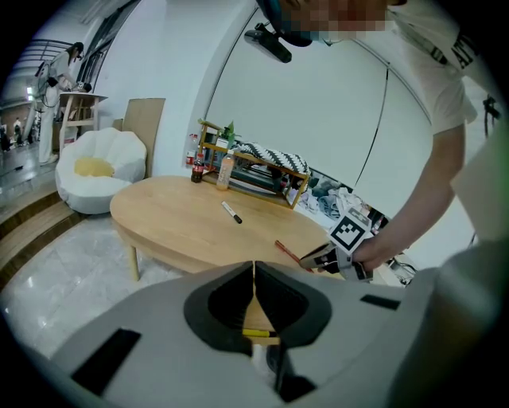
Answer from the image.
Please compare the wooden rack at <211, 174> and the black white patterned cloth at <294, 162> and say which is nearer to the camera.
The black white patterned cloth.
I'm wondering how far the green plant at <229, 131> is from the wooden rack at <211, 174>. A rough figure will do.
Roughly 37 cm.
